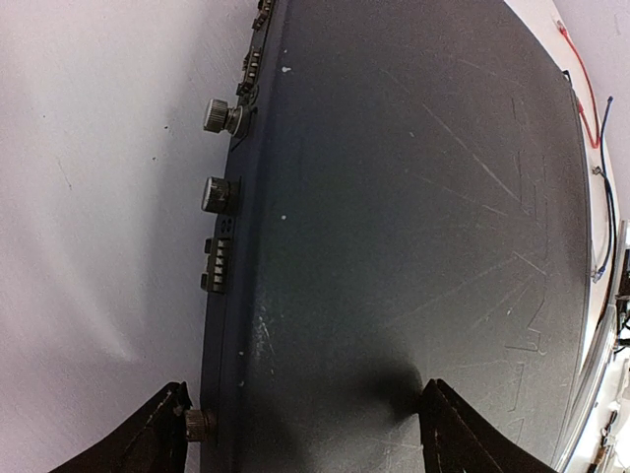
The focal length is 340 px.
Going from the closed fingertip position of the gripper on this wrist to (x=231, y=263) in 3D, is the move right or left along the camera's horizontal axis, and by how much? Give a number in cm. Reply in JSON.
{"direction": "left", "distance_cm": 1.8}

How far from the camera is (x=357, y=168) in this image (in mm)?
87

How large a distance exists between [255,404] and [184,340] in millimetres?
45

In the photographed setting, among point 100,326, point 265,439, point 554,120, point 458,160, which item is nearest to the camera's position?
point 265,439

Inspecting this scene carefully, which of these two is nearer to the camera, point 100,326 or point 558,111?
point 100,326

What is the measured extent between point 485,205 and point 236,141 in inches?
3.76

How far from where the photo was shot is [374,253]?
8.8 centimetres

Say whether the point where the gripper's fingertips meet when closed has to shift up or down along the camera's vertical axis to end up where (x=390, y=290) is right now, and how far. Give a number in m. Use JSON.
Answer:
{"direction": "up", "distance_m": 0.036}

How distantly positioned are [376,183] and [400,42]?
55mm

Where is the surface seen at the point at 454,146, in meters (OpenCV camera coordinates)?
(0.053, -0.030, 0.110)

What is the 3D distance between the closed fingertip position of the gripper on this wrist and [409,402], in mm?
33

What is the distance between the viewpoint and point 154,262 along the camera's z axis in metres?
0.101

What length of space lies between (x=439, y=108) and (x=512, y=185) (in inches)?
2.29

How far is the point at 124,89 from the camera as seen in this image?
0.097 m

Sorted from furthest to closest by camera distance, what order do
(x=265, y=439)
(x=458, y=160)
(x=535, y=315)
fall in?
(x=535, y=315) > (x=458, y=160) > (x=265, y=439)

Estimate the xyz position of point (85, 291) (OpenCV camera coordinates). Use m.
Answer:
(-0.069, 0.019, 0.089)

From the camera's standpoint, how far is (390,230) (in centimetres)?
9.2

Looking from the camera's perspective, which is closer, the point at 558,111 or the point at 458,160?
the point at 458,160

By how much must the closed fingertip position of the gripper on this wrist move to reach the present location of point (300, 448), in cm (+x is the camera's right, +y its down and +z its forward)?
(-0.1, 0.3, -1.9)

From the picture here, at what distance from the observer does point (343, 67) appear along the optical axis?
8.7 cm

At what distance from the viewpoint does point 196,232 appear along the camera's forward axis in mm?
108

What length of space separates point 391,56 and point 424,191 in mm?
46

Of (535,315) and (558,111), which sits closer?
(535,315)

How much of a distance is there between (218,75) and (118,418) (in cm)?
12.8

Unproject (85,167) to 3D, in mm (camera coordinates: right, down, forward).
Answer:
(-71, -20, 91)

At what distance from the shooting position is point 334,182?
8.3 cm

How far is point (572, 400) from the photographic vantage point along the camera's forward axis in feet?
0.645
